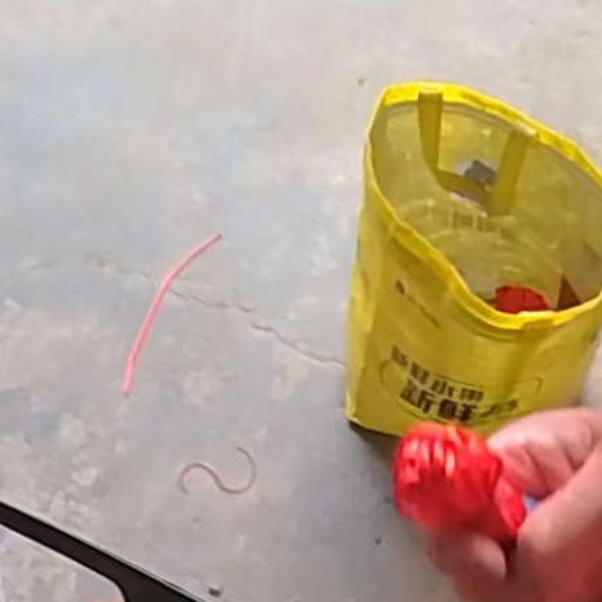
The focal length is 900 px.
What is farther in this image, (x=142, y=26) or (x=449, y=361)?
(x=142, y=26)

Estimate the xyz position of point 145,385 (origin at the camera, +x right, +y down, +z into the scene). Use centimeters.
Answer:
(-16.3, 8.9, 95.3)

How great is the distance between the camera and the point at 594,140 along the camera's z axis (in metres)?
1.117

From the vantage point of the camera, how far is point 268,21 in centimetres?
134.8

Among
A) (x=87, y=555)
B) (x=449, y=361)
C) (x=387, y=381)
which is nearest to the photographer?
(x=87, y=555)

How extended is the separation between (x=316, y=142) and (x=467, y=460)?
36.64 inches

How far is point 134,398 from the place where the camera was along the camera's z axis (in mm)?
946

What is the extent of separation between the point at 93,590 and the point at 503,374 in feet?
1.361

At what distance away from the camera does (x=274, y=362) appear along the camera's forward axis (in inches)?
37.57

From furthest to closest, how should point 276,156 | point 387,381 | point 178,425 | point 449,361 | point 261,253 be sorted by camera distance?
1. point 276,156
2. point 261,253
3. point 178,425
4. point 387,381
5. point 449,361

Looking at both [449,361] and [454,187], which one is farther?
[454,187]

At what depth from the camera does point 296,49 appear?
1.303 m

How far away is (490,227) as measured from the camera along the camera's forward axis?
91.9cm

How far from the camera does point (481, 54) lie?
4.058ft

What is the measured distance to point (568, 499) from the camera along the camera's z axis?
275 millimetres

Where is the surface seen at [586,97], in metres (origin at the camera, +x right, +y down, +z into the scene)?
(0.369, -0.263, 1.152)

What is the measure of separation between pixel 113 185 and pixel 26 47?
330 millimetres

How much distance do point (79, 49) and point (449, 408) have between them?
33.27 inches

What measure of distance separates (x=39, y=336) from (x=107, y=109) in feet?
1.224

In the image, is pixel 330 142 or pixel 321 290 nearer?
pixel 321 290

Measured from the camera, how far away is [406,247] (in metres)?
0.702

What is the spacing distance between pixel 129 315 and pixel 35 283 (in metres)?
0.131

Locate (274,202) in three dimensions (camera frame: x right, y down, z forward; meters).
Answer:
(-0.032, -0.119, 1.095)
